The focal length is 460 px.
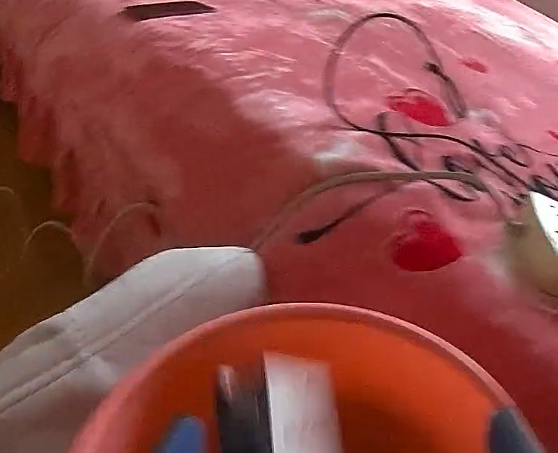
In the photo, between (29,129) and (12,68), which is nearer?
(29,129)

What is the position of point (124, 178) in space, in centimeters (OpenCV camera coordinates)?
(-17.4, -5.7, 49.1)

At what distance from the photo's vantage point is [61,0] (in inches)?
28.08

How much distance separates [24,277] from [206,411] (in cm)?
66.1

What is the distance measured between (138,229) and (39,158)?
1.357 ft

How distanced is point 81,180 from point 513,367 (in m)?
0.599

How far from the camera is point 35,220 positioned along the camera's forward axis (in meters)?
0.810

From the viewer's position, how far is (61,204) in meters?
0.691

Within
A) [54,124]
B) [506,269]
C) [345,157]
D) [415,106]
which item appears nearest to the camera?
[506,269]

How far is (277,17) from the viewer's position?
0.676m

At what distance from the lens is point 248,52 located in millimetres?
527

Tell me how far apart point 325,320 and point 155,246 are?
28.6 centimetres

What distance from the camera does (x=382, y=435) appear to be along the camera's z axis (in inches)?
9.06

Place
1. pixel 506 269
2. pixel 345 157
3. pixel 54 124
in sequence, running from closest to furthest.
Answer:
pixel 506 269 < pixel 345 157 < pixel 54 124

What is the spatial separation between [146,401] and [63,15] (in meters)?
0.751

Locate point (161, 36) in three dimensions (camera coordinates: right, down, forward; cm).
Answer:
(-15.6, -24.8, 54.1)

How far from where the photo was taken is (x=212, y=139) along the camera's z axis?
41.4cm

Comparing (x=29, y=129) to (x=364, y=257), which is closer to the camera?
(x=364, y=257)

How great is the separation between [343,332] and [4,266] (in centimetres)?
75.0

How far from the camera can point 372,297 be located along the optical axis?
0.292 meters

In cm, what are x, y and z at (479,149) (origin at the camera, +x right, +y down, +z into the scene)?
(20.5, -8.6, 44.0)

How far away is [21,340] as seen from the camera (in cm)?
21.2

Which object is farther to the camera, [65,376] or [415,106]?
[415,106]
